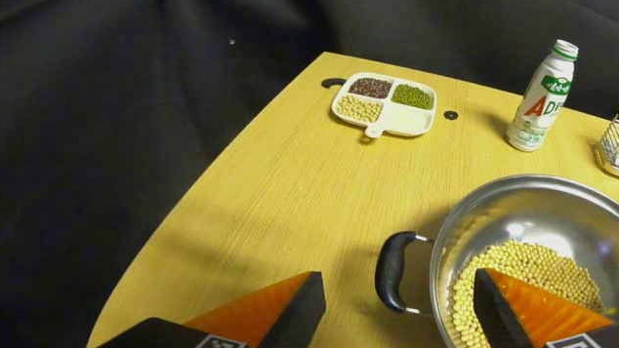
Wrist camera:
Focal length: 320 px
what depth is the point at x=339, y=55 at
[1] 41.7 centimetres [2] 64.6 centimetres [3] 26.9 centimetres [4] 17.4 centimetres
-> [2] 64.6 centimetres
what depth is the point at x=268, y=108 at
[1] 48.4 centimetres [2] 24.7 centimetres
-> [1] 48.4 centimetres
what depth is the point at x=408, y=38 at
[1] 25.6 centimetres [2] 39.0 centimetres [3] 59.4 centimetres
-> [3] 59.4 centimetres
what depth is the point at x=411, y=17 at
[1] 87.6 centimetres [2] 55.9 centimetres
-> [2] 55.9 centimetres
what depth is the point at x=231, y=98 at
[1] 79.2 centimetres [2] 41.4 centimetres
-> [1] 79.2 centimetres
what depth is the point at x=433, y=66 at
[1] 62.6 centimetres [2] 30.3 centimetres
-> [1] 62.6 centimetres
